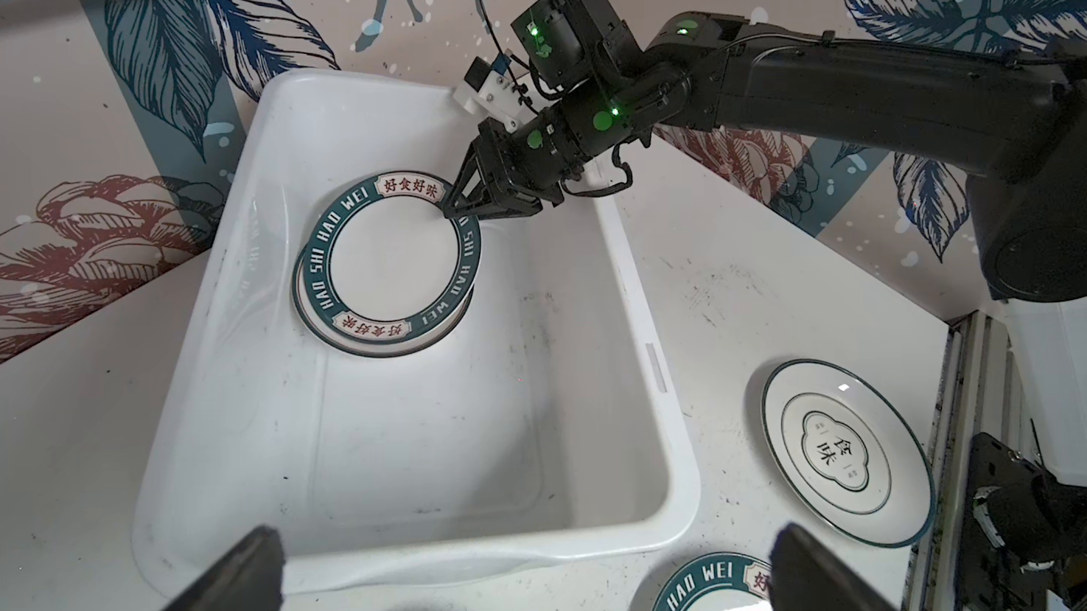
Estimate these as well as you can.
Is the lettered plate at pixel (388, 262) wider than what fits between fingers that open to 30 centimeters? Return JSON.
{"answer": false}
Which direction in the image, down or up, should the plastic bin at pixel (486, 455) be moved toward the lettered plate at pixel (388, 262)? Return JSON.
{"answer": "up"}
